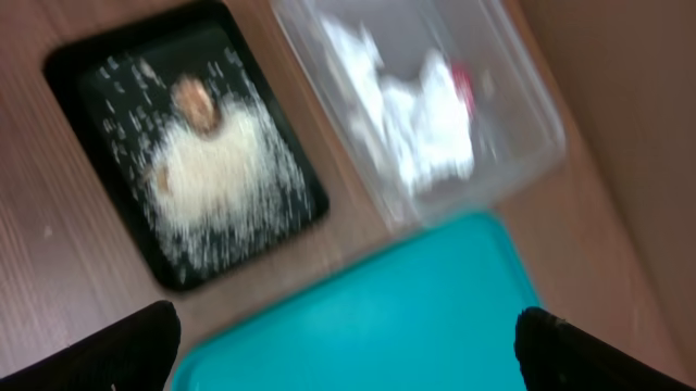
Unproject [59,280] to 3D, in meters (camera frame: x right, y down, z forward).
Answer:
(-0.289, 0.083, 0.347)

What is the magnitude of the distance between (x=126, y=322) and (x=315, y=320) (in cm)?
33.6

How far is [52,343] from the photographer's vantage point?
1.117 ft

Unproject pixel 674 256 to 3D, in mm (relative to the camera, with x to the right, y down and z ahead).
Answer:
(411, 76, 442)

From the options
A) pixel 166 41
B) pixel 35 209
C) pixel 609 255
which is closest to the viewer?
pixel 35 209

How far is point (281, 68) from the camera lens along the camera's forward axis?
41.5 cm

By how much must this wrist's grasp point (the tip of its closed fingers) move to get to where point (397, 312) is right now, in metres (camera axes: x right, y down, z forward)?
(0.056, 0.101, 0.318)

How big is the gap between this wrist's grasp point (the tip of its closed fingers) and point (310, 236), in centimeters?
31.0

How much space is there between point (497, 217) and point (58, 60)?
20.10 inches

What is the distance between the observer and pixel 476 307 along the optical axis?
43.3 centimetres

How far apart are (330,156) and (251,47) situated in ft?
0.516

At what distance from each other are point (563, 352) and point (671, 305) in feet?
1.856

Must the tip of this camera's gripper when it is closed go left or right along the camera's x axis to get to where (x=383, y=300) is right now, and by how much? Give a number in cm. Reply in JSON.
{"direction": "right", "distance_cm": 4.0}

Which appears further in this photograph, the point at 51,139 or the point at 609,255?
the point at 609,255

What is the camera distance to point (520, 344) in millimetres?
94

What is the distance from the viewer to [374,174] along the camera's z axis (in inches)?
16.35

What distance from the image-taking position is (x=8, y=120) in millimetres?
353

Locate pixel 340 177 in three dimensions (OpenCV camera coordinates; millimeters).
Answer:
(-11, -23, 416)

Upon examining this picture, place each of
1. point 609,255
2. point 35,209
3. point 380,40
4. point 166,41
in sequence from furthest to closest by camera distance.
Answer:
point 609,255
point 380,40
point 166,41
point 35,209

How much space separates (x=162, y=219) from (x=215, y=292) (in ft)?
0.312

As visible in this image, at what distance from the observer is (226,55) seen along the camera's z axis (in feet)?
1.313

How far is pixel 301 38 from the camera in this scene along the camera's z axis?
1.351 ft

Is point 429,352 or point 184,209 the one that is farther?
point 429,352

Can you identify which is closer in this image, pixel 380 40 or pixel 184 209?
pixel 184 209

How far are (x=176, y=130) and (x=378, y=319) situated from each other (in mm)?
309

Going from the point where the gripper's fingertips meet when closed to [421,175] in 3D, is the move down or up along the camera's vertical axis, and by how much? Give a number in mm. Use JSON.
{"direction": "up", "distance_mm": 57}

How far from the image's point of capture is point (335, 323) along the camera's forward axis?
39.8 cm
